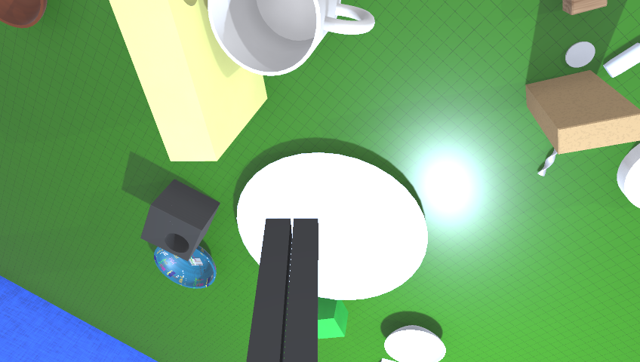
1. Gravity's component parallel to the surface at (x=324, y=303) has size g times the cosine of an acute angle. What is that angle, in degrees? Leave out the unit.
0
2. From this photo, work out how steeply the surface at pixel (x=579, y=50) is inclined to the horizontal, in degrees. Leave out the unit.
0
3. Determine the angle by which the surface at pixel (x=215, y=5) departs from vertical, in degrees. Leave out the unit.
1
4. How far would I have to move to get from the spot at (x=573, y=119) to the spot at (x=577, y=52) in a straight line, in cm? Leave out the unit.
9
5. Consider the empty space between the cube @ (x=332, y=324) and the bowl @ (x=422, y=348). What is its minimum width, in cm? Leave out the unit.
6
